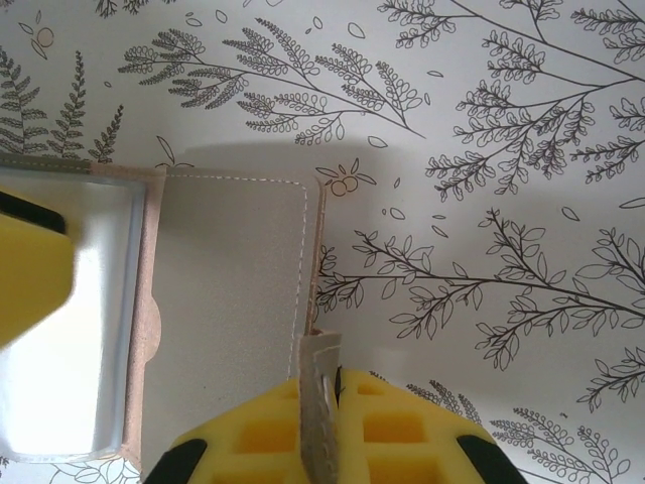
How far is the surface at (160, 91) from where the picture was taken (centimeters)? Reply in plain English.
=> The depth of the surface at (160, 91) is 13.9 centimeters.
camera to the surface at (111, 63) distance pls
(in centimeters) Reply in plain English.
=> From where the picture was taken, the surface at (111, 63) is about 14.3 centimeters away.
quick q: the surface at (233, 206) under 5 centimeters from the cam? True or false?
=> False.
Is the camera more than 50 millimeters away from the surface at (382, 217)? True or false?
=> True.
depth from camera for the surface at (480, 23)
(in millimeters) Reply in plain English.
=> The distance from the camera to the surface at (480, 23) is 119 millimeters.
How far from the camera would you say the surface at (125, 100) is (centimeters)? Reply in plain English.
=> From where the picture was taken, the surface at (125, 100) is about 14.2 centimeters away.
